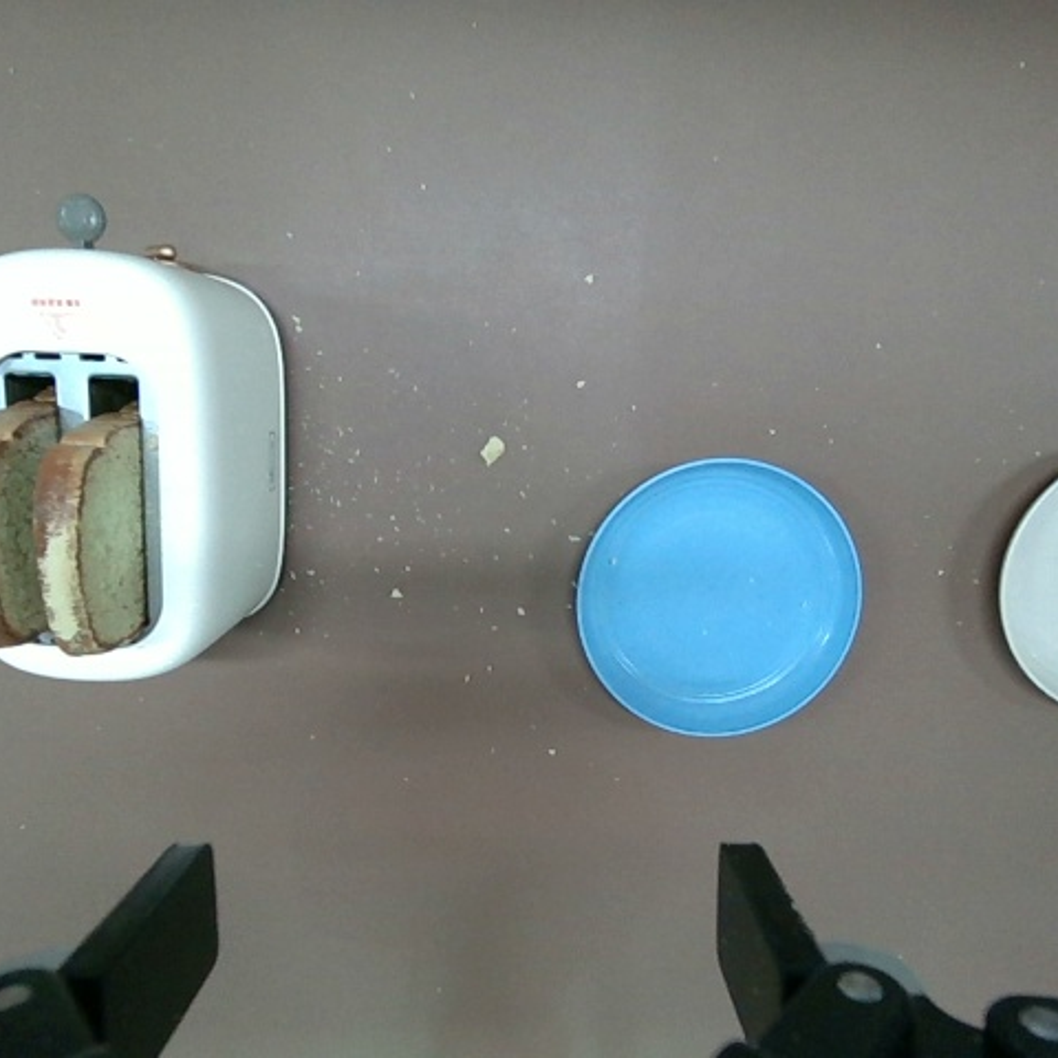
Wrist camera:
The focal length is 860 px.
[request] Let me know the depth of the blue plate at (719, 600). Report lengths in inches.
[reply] About 24.0 inches from the camera.
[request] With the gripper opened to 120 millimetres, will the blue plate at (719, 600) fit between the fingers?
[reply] no
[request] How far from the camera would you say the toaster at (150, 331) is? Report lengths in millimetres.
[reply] That's 419 millimetres.
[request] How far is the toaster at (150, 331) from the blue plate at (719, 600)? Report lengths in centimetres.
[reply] I'd say 40.3 centimetres.
